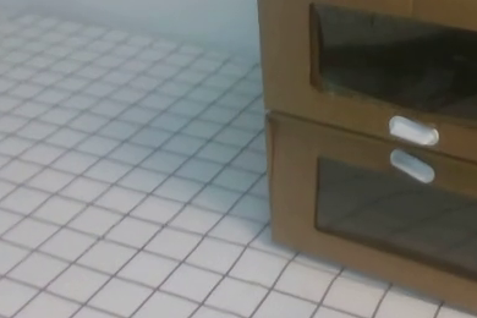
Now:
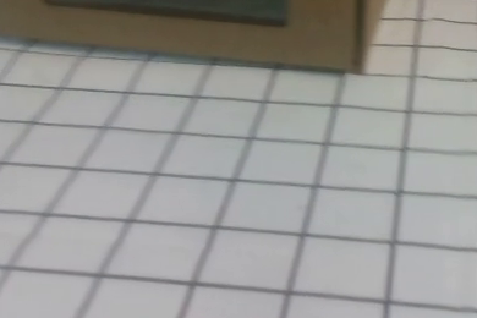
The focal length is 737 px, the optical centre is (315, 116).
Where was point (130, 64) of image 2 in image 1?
[373, 290]
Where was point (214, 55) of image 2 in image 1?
[443, 294]
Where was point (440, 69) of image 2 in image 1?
out of view
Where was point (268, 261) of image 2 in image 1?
out of view
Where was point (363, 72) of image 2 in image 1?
out of view
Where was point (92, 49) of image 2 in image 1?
[343, 268]
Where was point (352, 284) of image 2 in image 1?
out of view
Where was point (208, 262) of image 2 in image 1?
out of view
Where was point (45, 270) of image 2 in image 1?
out of view
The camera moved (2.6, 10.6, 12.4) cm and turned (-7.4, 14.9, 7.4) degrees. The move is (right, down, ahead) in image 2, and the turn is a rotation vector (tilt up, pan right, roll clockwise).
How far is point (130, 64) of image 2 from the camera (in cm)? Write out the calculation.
In image 1: (373, 290)
Lens distortion: small
Without the rotation = (373, 290) rotated by (7.4, -14.9, -7.4) degrees = (197, 197)
Disparity in y = 197 − 64 = 133 px
Pixels from centre = 197 − 116 = 81 px
Depth = (focal length × move down − pixels from centre × move ahead) ÷ disparity = (737 × 10.6 − 81 × 12.4) ÷ 133 = (7812.2 − 1004.4) ÷ 133 = 6807.8 ÷ 133 = 51.2 cm
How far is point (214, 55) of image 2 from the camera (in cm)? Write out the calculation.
In image 1: (443, 294)
Lens distortion: small
Without the rotation = (443, 294) rotated by (7.4, -14.9, -7.4) degrees = (265, 189)
Disparity in y = 189 − 55 = 134 px
Pixels from centre = 189 − 116 = 73 px
Depth = (focal length × move down − pixels from centre × move ahead) ÷ disparity = (737 × 10.6 − 73 × 12.4) ÷ 134 = (7812.2 − 905.2) ÷ 134 = 6907 ÷ 134 = 51.5 cm
